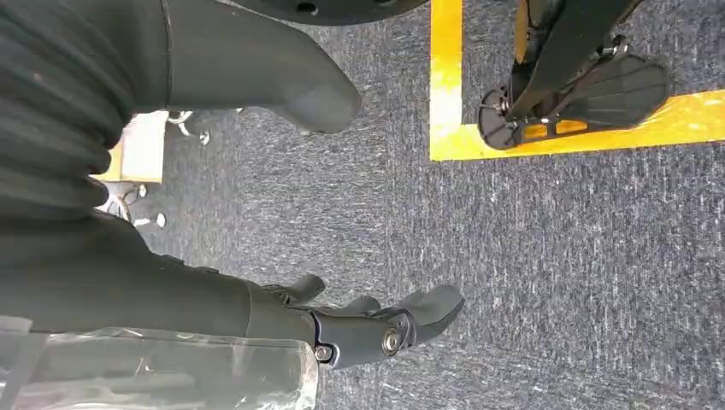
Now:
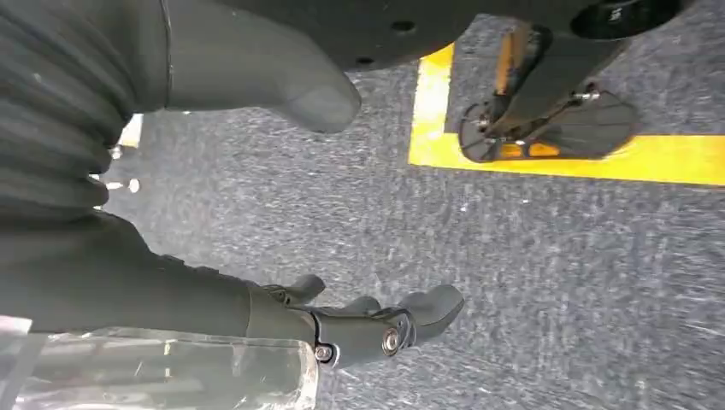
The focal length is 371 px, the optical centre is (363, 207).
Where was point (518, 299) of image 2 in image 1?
[563, 286]
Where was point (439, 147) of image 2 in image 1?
[459, 140]
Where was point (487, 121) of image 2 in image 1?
[507, 103]
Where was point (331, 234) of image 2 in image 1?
[358, 243]
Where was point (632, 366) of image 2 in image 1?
[704, 346]
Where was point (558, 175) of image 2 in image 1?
[590, 150]
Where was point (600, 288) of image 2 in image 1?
[654, 264]
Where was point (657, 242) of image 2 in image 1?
[711, 206]
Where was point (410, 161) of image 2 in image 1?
[432, 158]
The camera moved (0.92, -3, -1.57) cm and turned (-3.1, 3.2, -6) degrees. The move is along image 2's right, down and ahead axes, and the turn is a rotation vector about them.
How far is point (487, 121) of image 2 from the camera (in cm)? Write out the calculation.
Match in image 1: (507, 103)
Lens distortion: small
Without the rotation = (507, 103) rotated by (3.1, -3.2, 6) degrees = (497, 98)
Shift in y = 98 − 121 = -23 px
Pixels from centre = 98 − 207 = -109 px
Depth = (focal length × move down − pixels from centre × move ahead) / shift = (371 × (-3) − (-109) × (-1.57)) / (-23) = (-1113 − 171.13) / (-23) = -1284.13 / (-23) = 55.8 cm
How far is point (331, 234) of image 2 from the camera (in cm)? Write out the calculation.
Match in image 1: (358, 243)
Lens distortion: small
Without the rotation = (358, 243) rotated by (3.1, -3.2, 6) degrees = (335, 221)
Shift in y = 221 − 234 = -13 px
Pixels from centre = 221 − 207 = 14 px
Depth = (focal length × move down − pixels from centre × move ahead) / shift = (371 × (-3) − 14 × (-1.57)) / (-13) = (-1113 − (-21.98)) / (-13) = -1091.02 / (-13) = 83.9 cm
